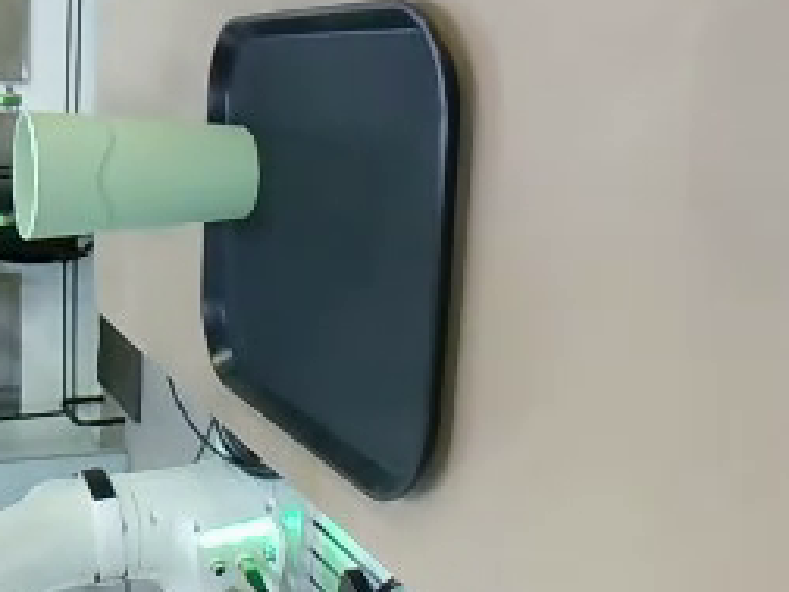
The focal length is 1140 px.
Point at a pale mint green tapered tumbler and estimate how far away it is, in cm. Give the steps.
Pixel: (86, 170)
Edge pixels: (14, 176), (258, 176)
Size in pixels = 258 − 14 = 244 px
Real size ≈ 16.5 cm
Distance from the camera = focal length × real size ÷ size in pixels = 1140 × 16.5 ÷ 244 = 77.1 cm
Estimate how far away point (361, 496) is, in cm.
65.5
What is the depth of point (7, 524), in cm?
103.1
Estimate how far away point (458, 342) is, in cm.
54.6
